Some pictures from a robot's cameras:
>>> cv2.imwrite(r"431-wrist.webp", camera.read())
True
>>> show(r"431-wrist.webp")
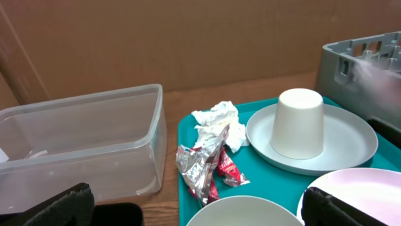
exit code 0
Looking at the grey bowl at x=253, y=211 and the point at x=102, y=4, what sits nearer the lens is the grey bowl at x=253, y=211.
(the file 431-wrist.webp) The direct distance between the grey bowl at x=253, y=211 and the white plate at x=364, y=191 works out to 6 inches.
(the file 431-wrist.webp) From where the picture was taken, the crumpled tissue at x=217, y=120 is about 14 inches away.
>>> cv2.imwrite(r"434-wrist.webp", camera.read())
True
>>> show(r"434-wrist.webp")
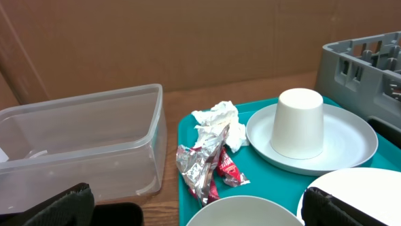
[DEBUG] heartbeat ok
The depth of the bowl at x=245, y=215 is 9 inches.
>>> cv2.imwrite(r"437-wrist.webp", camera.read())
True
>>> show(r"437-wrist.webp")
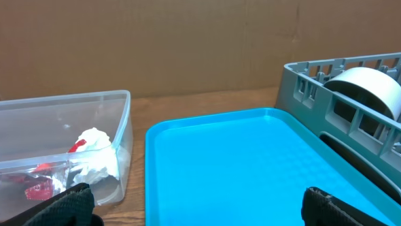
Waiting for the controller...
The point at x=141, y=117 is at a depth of 20 inches.
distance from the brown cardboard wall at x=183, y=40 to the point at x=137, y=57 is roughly 5 inches
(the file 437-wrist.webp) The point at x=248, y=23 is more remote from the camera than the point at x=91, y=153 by 13 inches.
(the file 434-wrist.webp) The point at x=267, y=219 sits 9 inches from the camera.
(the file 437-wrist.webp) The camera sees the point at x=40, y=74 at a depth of 23 inches.
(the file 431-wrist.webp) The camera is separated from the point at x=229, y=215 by 9 inches.
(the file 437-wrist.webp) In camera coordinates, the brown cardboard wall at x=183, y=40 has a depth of 22 inches.
